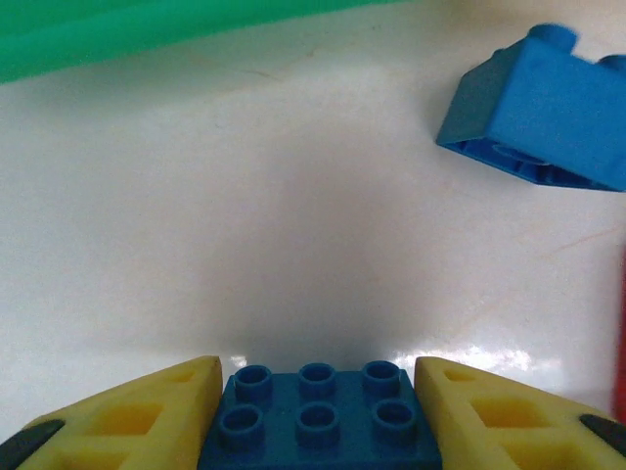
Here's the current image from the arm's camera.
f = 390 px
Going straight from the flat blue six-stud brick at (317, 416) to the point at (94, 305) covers 7.5 centimetres.
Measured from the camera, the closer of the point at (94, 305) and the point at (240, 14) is the point at (240, 14).
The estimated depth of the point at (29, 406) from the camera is 11.8 centimetres.
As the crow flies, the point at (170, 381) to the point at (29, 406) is 7.4 centimetres.
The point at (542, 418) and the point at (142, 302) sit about 10.1 centimetres from each other.
